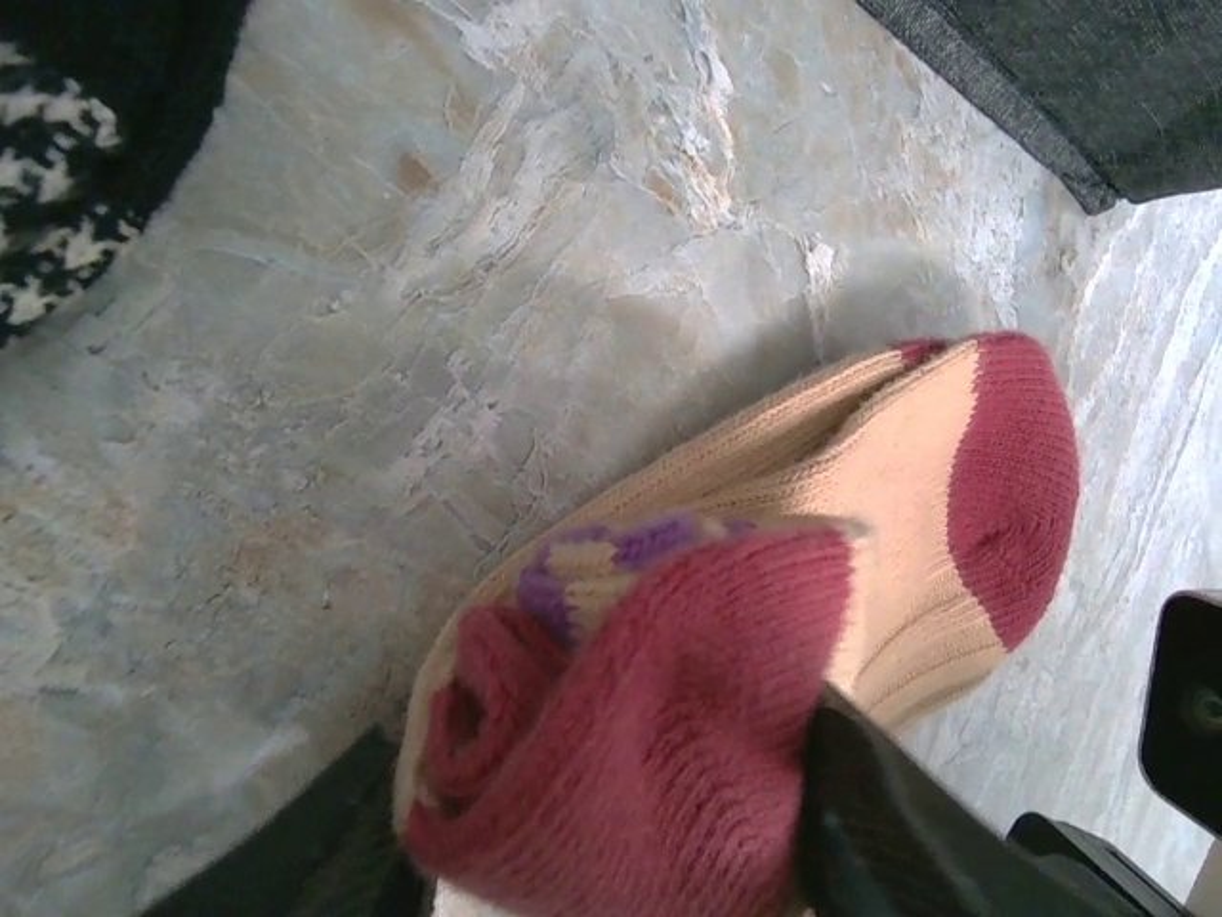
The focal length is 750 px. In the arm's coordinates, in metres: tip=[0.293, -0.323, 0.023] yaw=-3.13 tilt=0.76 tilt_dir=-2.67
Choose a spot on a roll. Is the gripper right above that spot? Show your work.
Roll: at (629, 746)
Spot straight below the gripper: (619, 719)
Error right in the picture ≈ -0.015 m
Error up in the picture ≈ 0.010 m (as if seen from straight overhead; perspective puts the point's pixel below the landing spot)
Picture right, in the arm's axes = (cos(yaw), sin(yaw)) = (cos(-3.13), sin(-3.13)) = (-1.000, -0.012)
Picture up, in the arm's axes = (-sin(yaw), cos(yaw)) = (0.012, -1.000)
Move = error right × picture right + error up × picture up = -0.015 × (-1.000, -0.012) + 0.010 × (0.012, -1.000) = (0.015, -0.010) m
New position = tip + move = (0.293, -0.323) + (0.015, -0.010) = (0.308, -0.333) m
Length of the move = √(0.015² + (-0.010)²) = 0.018 m
Lined up (within 0.02 m)? 0.018 < 0.02, so yes
